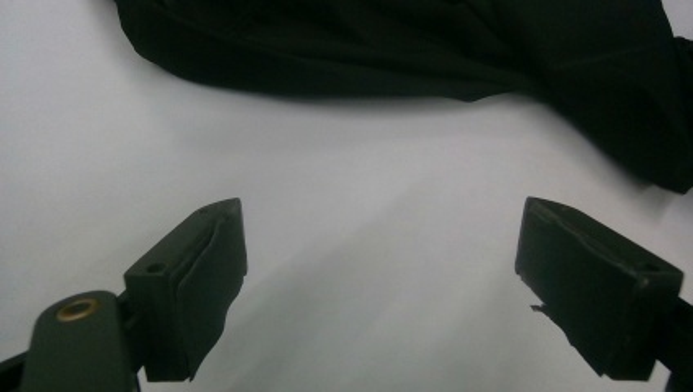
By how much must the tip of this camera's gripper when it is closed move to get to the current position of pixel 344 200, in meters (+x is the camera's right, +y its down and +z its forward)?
(-0.011, -0.006, 0.038)

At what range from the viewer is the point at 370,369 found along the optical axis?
0.118m

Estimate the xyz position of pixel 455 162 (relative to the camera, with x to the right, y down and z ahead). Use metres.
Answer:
(0.052, -0.016, 0.171)

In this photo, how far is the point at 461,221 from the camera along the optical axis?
15.4cm

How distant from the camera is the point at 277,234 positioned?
0.140 metres

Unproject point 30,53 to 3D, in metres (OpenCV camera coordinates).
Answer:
(-0.155, -0.070, 0.172)

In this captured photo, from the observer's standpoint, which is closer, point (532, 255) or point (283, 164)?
point (532, 255)

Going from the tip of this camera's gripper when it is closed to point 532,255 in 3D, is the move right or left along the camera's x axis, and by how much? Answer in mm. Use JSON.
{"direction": "right", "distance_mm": 37}

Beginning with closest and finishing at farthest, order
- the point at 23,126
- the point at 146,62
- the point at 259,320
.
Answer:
the point at 259,320 → the point at 23,126 → the point at 146,62

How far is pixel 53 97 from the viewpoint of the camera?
160 millimetres

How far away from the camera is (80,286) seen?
0.120 m

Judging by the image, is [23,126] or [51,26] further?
[51,26]

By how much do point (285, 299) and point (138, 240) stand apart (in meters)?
0.059

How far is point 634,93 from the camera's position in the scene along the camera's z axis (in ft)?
0.585

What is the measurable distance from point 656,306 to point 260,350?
0.344 feet

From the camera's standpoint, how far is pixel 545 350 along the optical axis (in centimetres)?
12.9

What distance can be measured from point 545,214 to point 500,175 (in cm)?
9.1

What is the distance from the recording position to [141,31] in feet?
0.551

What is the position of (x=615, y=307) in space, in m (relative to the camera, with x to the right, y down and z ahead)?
(0.050, 0.021, 0.065)

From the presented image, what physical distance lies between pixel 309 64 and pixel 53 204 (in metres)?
0.121

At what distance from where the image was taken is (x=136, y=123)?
0.159 meters

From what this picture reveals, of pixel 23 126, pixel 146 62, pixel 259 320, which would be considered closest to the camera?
pixel 259 320

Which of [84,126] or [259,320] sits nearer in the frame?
[259,320]

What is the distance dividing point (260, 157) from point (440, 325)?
10.1 cm

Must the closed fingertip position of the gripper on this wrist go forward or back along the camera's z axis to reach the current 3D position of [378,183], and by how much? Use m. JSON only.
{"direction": "forward", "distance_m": 0.045}

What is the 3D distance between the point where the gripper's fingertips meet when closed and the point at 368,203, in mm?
39

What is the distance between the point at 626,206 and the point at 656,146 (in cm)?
3.5
